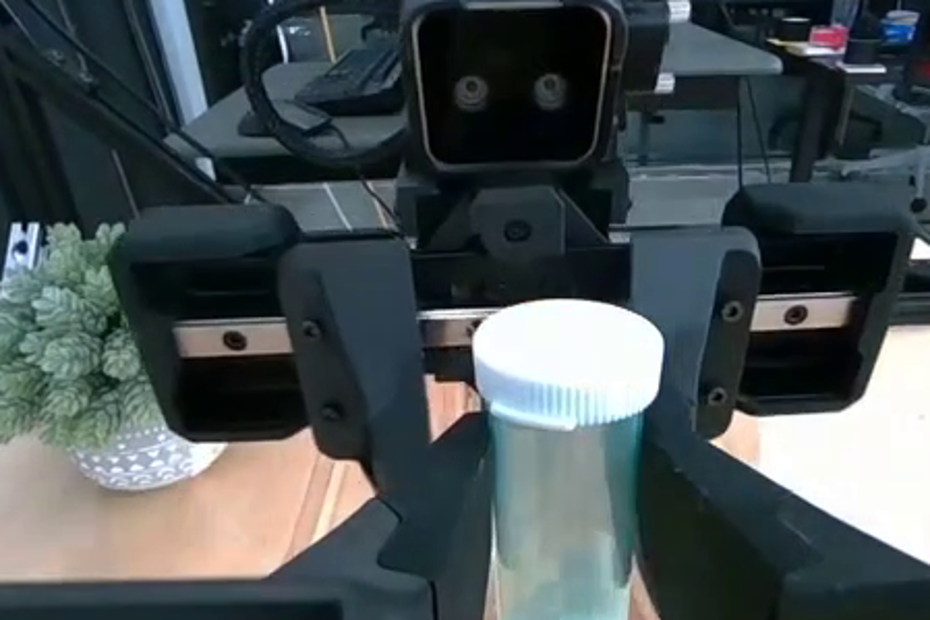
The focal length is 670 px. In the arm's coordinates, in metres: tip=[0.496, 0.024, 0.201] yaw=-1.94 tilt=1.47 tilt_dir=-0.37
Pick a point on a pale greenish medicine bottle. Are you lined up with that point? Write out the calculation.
Pale greenish medicine bottle: at (568, 353)
Spot straight below the gripper: (575, 436)
Offset right in the picture: about -0.002 m
Offset up in the picture: about -0.006 m (as if seen from straight overhead; perspective puts the point's pixel above the landing spot)
Picture right, in the arm's axes = (cos(yaw), sin(yaw)) = (cos(-1.94), sin(-1.94)) = (-0.361, -0.933)
Picture up, in the arm's axes = (-sin(yaw), cos(yaw)) = (0.933, -0.361)
Move = offset right * picture right + offset up * picture up = -0.002 * (-0.361, -0.933) + (-0.006) * (0.933, -0.361) = (-0.005, 0.004) m
Target = tip + move = (0.496, 0.024) + (-0.005, 0.004) = (0.491, 0.028) m
Length of the move = sqrt((-0.005)^2 + 0.004^2) = 0.006 m
Lined up (within 0.02 m)? 0.006 < 0.02, so yes
